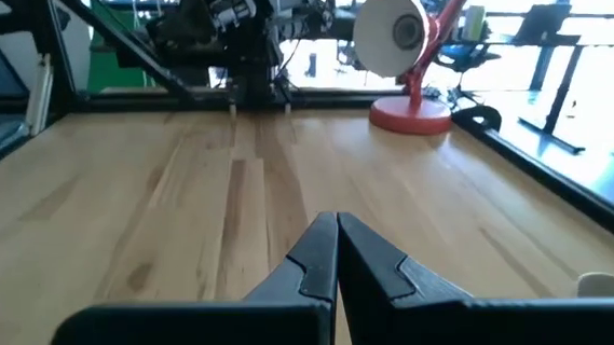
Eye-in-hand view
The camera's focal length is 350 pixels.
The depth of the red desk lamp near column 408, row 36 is 55.2 cm.
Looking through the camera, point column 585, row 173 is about 243.1 cm away.
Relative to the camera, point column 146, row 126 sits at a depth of 61.6 cm.
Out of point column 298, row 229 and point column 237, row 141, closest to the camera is point column 298, row 229.
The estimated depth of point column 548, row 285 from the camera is 30.6 cm.
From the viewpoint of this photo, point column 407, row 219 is 39.0 cm away.
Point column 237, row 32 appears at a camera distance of 63.2 cm.
